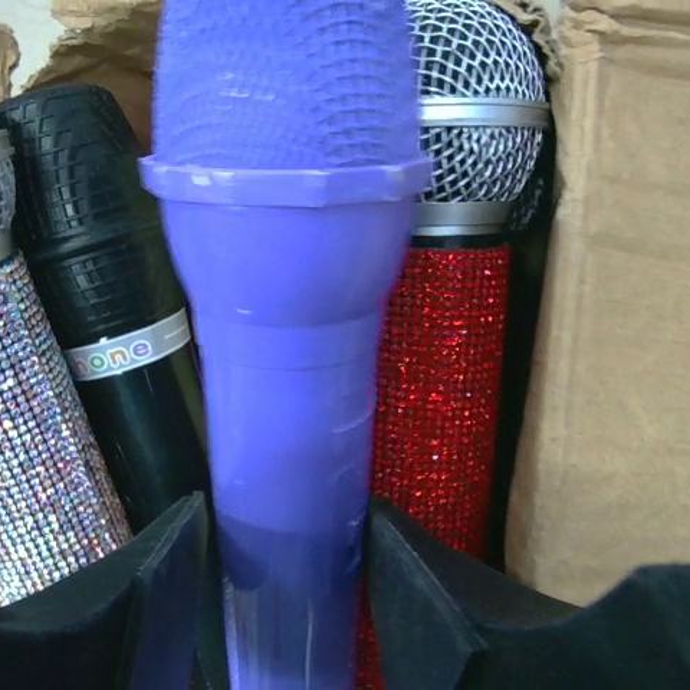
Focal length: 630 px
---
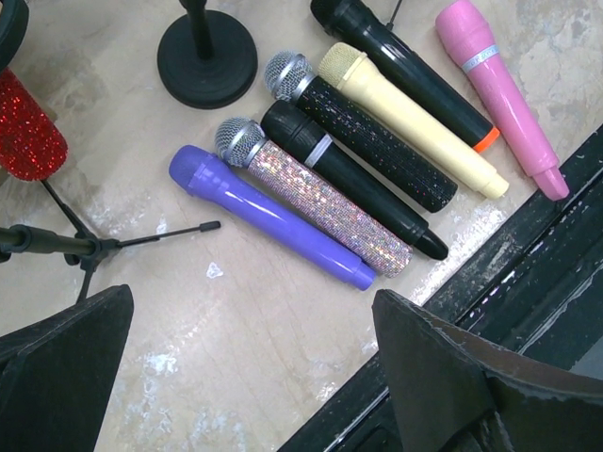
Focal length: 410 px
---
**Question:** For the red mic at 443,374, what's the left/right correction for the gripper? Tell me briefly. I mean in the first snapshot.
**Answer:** 3.7 cm right.

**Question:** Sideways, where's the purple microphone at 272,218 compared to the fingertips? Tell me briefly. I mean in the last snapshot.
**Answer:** Around 0.8 cm right.

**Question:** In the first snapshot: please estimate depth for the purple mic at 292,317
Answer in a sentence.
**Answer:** That's 10.1 cm.

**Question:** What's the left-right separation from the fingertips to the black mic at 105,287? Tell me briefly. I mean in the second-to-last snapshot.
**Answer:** Roughly 4.3 cm left for the black mic at 105,287.

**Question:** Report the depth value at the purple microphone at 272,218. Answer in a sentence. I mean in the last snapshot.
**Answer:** I'd say 40.4 cm.

